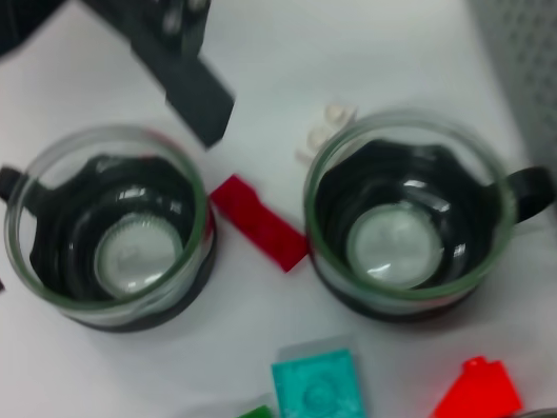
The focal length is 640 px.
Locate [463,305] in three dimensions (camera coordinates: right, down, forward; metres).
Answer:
(0.079, 0.041, 0.271)

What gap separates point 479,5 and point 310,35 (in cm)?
8.5

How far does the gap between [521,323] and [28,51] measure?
0.28 metres

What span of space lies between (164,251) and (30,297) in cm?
6.3

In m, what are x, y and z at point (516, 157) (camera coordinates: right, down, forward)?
(0.109, -0.024, 0.295)

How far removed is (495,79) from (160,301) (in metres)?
0.19

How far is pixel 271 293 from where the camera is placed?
279 mm

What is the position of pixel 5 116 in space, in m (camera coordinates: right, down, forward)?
(-0.137, -0.046, 0.324)

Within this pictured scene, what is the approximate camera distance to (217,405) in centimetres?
26.2

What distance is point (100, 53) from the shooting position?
33.5 centimetres

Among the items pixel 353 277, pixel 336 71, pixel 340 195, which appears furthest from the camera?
pixel 336 71

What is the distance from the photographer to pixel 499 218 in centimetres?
24.0

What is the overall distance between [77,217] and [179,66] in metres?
0.13

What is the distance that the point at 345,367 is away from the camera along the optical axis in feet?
0.85

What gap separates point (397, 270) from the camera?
0.28 m

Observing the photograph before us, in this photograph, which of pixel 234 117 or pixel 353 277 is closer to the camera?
pixel 353 277

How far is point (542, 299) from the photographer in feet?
0.89

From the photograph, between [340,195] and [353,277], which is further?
[340,195]

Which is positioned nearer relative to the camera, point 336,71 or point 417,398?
point 417,398

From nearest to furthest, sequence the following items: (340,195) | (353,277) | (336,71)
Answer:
(353,277)
(340,195)
(336,71)

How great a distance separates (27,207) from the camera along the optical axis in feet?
0.82

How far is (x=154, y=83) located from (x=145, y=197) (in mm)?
75

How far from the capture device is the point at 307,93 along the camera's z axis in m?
0.32
